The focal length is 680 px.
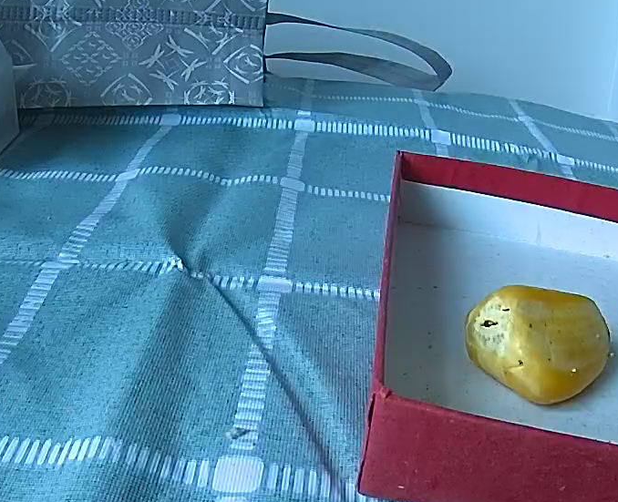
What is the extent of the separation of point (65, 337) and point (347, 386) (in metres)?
0.098

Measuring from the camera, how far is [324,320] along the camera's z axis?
246mm

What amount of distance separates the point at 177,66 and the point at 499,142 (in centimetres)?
23.2

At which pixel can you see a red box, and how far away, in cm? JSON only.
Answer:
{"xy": [528, 478], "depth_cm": 15.6}

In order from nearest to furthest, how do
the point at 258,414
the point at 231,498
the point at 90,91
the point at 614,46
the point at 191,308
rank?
the point at 231,498, the point at 258,414, the point at 191,308, the point at 90,91, the point at 614,46

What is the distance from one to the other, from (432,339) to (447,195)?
0.105 metres

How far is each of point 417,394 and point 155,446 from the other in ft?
0.267

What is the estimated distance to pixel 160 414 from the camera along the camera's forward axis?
19.0 cm

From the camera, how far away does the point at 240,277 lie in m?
0.272

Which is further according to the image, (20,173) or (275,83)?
(275,83)

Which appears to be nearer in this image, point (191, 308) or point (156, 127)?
point (191, 308)

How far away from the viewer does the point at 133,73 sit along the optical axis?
44.8 centimetres

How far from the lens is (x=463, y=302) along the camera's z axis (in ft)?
0.860

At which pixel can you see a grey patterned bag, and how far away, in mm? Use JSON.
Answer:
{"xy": [118, 18], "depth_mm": 448}

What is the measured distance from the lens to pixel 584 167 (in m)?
0.457

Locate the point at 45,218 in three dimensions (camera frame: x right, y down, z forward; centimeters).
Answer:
(-12.3, -1.8, 30.5)

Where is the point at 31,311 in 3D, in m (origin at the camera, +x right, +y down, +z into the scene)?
(-0.102, 0.020, 0.236)

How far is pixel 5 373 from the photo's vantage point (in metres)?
0.203

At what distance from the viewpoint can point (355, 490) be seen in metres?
0.173
